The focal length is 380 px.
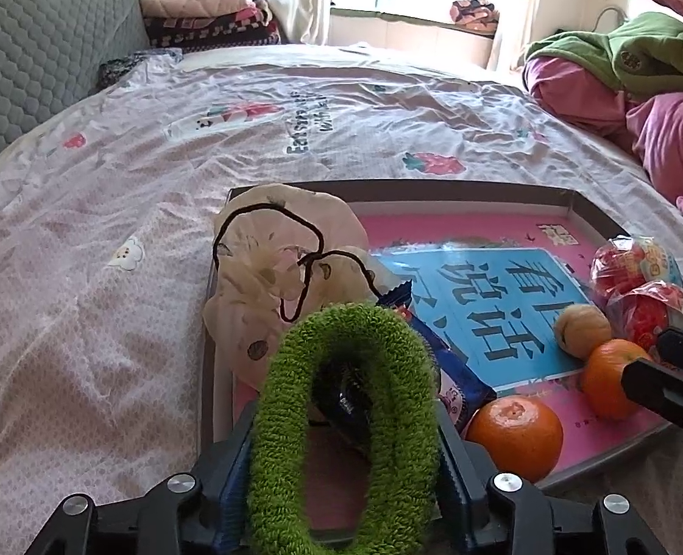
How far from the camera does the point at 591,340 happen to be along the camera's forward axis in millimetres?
162

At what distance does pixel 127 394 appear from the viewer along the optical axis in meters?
0.150

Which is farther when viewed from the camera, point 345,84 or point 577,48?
point 577,48

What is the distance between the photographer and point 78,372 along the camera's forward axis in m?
0.149

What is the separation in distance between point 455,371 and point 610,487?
9.8 centimetres

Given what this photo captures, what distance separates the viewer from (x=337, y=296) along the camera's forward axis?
0.492 feet

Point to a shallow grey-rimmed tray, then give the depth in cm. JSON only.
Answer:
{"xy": [416, 188], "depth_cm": 27.8}

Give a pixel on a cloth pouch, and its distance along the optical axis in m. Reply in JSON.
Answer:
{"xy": [282, 261], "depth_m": 0.152}

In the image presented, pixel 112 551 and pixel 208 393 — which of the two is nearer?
pixel 112 551

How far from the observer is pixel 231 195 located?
0.804ft

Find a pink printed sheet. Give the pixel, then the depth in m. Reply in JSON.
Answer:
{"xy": [81, 292], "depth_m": 0.178}

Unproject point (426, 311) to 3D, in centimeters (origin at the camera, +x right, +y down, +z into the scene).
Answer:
(4.6, 1.8, 20.1)

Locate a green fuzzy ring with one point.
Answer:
(343, 456)

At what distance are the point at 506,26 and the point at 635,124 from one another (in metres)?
2.349

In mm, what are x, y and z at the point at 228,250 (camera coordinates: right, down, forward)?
(-47, -12, 152)

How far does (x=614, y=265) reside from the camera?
19.6 centimetres

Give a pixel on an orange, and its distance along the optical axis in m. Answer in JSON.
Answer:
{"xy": [614, 380], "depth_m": 0.135}

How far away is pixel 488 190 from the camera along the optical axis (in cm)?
28.7

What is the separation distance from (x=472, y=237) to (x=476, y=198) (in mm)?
43

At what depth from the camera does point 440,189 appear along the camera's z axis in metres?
0.280

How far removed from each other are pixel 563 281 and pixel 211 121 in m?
0.426
